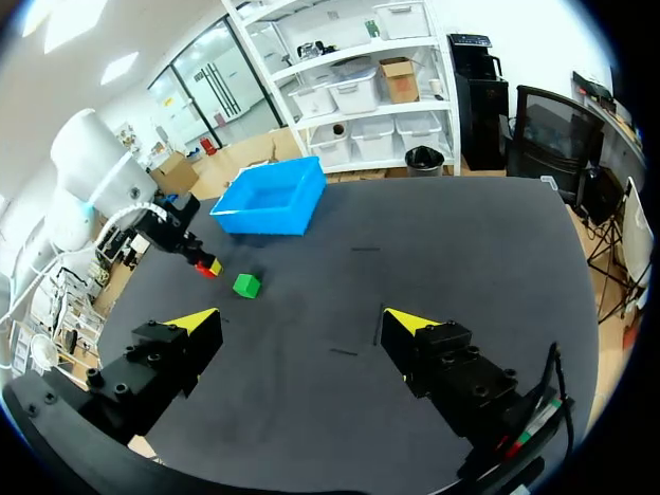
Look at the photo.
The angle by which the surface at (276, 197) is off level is 3°.
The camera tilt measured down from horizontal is 47°.
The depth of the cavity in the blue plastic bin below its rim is 3 in.
